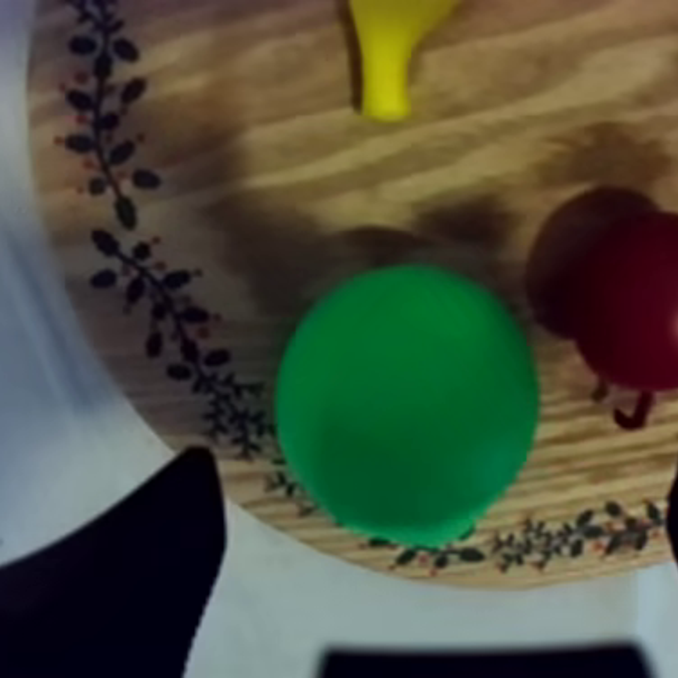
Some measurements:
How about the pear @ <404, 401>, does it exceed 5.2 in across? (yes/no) No.
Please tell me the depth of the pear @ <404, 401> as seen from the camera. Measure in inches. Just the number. 6.2
